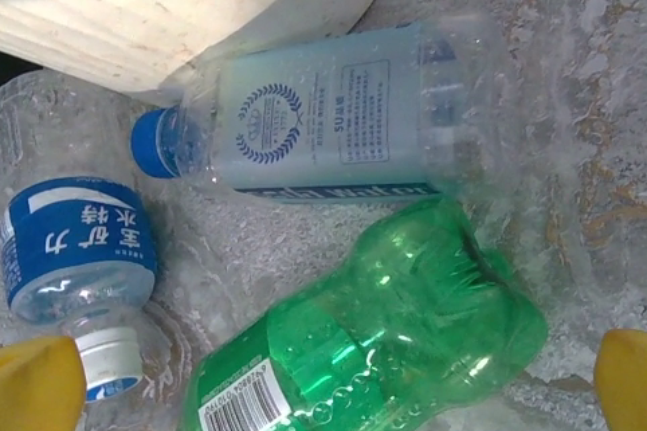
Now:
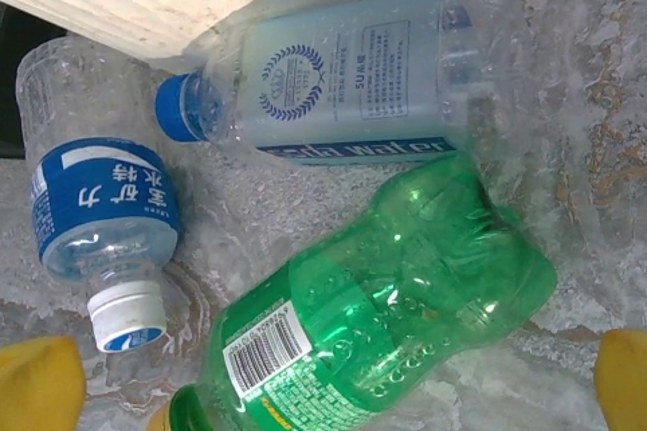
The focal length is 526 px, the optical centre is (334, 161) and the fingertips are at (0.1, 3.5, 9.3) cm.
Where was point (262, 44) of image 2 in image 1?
[238, 82]
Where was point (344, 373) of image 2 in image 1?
out of view
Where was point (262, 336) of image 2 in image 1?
[239, 396]
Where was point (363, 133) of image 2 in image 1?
[343, 177]
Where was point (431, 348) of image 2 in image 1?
[417, 409]
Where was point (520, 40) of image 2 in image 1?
[505, 75]
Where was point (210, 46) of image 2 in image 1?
[186, 80]
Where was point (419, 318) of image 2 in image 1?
[403, 380]
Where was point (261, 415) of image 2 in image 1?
out of view
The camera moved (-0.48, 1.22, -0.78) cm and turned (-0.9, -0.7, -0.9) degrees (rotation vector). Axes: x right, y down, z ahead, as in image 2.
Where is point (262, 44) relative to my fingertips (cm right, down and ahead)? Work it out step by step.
Same point in image 1: (238, 82)
Lens distortion: small
Without the rotation = (238, 82) rotated by (0.9, 0.7, 0.9) degrees = (246, 72)
Shift in y = 72 − 44 = 28 px
Pixels from centre = 72 − 161 = -89 px
Depth = (focal length × move down − pixels from centre × move ahead) ÷ shift = (526 × 1.22 − (-89) × (-0.78)) ÷ 28 = (641.72 − 69.42) ÷ 28 = 572.3 ÷ 28 = 20.4 cm
Right of the camera = (x − centre x) × depth ÷ focal length = (262 − 334) × 20.4 ÷ 526 = -2.8 cm
Down from the camera = (y − centre y) × depth ÷ focal length = (44 − 161) × 20.4 ÷ 526 = -4.5 cm
From the fingertips = (right, down, depth) − fingertips = (-2.8, -4.5, 20.4) − (0.1, 3.5, 9.3) = (-2.9, -8.0, 11.1) cm
Is that point where the fingertips would close? no
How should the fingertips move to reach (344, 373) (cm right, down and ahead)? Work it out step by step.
Same point in image 1: out of view, so can't triangulate
Depth by eye ≈ 15.6 cm
Right of the camera = (x − centre x) × depth ÷ focal length = (344 − 334) × 15.6 ÷ 526 = 0.3 cm
Down from the camera = (y − centre y) × depth ÷ focal length = (373 − 161) × 15.6 ÷ 526 = 6.3 cm
From the fingertips = (right, down, depth) − fingertips = (0.3, 6.3, 15.6) − (0.1, 3.5, 9.3) = (0.2, 2.8, 6.3) cm
Is that point where the fingertips would close? no
